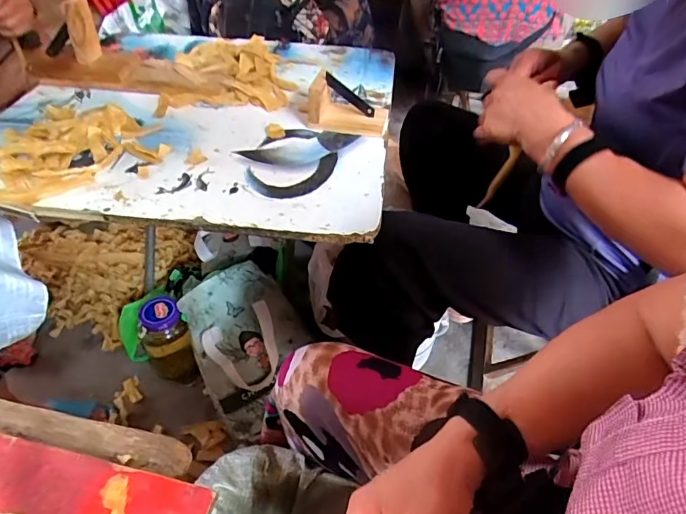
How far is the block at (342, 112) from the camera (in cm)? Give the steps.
Opposite edges: (309, 87), (385, 134)
Real size ≈ 13.5 cm
Size in the image = sqrt((385 - 309)^2 + (134 - 87)^2) = 89 px
Focal length ≈ 460 px
Depth = focal length * real size / size in the image = 460 * 13.5 / 89 = 69.8 cm
